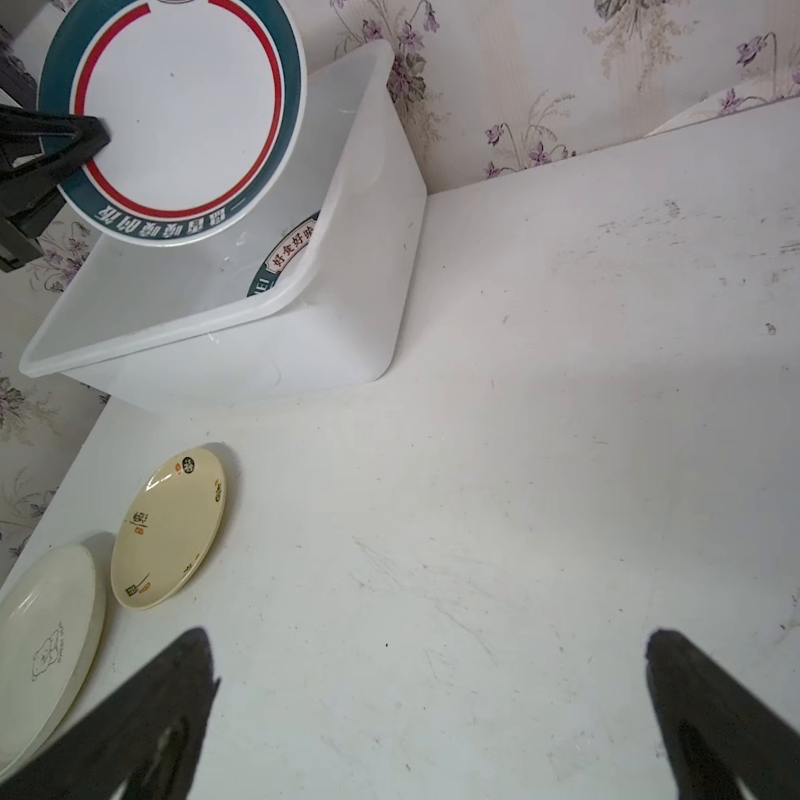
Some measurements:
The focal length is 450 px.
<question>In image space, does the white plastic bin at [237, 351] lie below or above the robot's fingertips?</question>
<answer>The white plastic bin at [237, 351] appears above the robot's fingertips in the shot.</answer>
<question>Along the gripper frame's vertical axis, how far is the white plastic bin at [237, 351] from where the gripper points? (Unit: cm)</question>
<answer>It's 5.4 cm down in the gripper's frame.</answer>
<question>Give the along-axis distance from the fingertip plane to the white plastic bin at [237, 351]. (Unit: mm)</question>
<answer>303 mm.</answer>
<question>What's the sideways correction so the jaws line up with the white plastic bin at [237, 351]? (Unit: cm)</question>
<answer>16.3 cm left or so.</answer>
